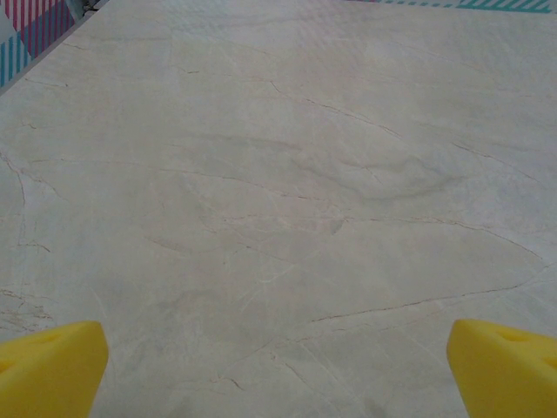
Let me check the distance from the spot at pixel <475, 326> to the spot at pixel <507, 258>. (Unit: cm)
10.7 centimeters.
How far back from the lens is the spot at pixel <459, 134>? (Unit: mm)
223 millimeters.
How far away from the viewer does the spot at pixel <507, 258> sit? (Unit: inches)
6.6 inches.
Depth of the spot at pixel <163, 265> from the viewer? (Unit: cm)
16.6 centimeters.
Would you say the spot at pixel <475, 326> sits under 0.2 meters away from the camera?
Yes.
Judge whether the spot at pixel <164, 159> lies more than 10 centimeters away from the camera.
Yes.
